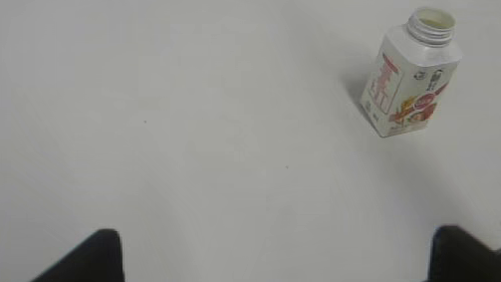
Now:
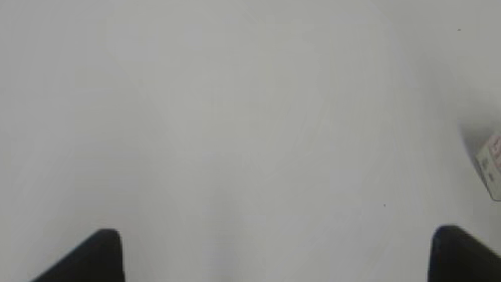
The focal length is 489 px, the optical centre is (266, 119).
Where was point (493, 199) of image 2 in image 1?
[381, 136]
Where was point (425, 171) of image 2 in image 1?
[319, 126]
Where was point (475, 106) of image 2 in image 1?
[351, 56]
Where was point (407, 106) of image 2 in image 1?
[291, 69]
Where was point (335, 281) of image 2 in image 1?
[256, 249]
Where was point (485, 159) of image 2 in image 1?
[367, 102]
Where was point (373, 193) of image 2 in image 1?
[275, 158]
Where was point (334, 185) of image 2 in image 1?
[237, 160]
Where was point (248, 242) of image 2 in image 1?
[165, 236]
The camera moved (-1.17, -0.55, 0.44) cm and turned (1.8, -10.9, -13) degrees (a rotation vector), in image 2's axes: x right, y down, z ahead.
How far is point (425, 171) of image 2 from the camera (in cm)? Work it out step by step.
Match in image 1: (319, 126)
Lens distortion: small
Corrected for the turn = (319, 126) rotated by (-1.8, 10.9, 13) degrees = (411, 165)
Shift in x = 411 - 425 = -14 px
Pixels from centre = 411 - 266 = 145 px
Depth = (focal length * move right - pixels from centre * move ahead) / shift = (489 * (-1.17) - 145 * 0.44) / (-14) = (-572.13 - 63.8) / (-14) = -635.93 / (-14) = 45.4 cm
